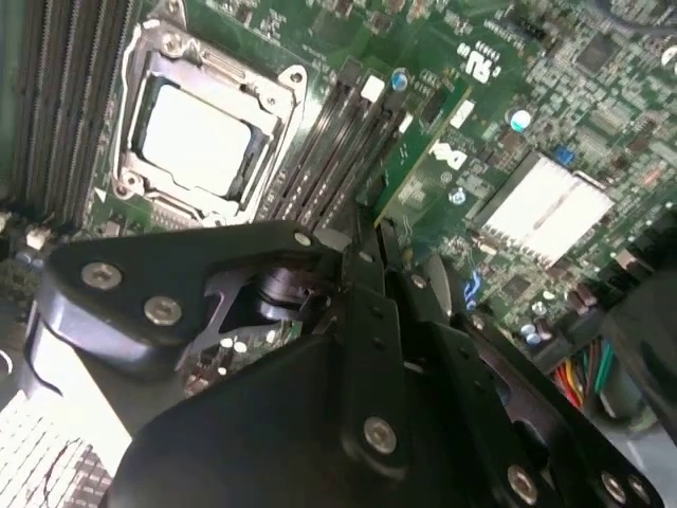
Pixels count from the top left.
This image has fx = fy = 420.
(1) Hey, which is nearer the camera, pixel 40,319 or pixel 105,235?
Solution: pixel 40,319
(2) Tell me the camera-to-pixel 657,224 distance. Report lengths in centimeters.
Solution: approx. 20.4 cm
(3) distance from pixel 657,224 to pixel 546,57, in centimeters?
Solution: approx. 10.4 cm
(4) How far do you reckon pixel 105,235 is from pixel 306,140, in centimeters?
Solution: approx. 12.8 cm
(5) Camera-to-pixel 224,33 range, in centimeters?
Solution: approx. 17.2 cm
